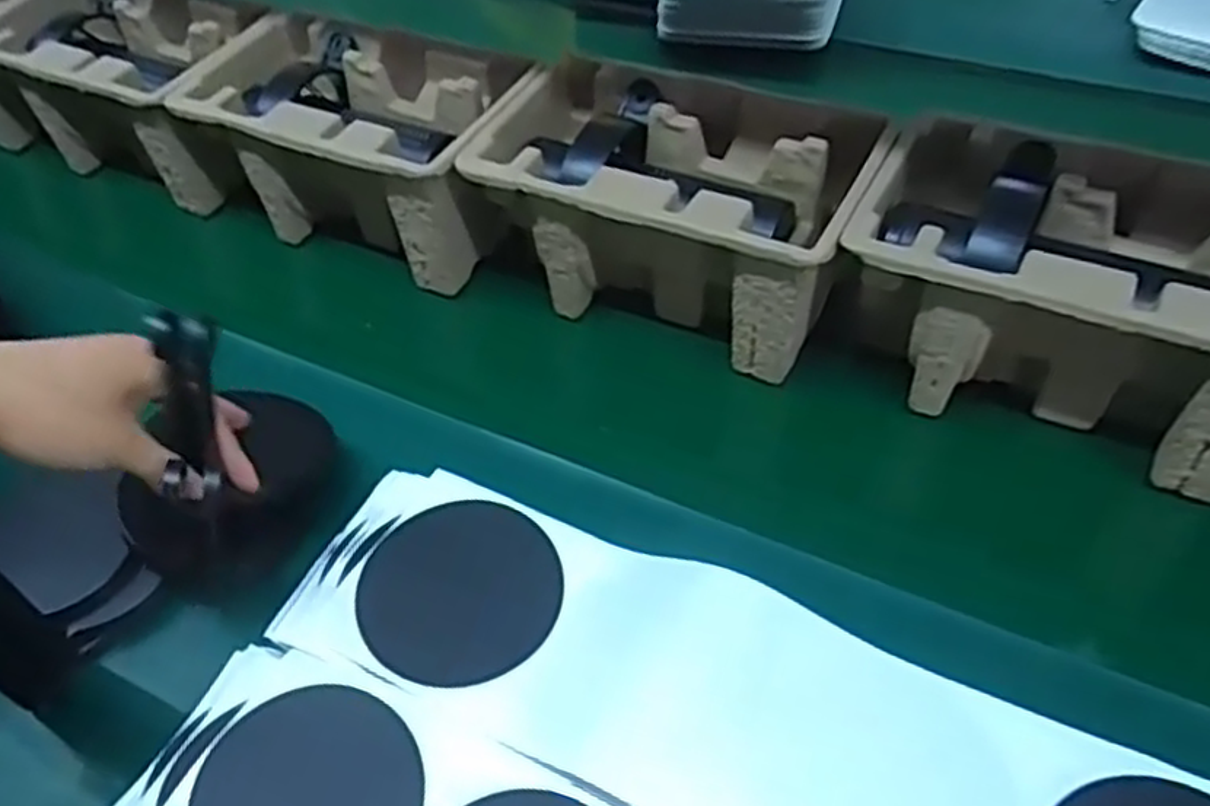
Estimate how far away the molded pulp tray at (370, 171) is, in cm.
65.3
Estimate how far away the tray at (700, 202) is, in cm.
57.5
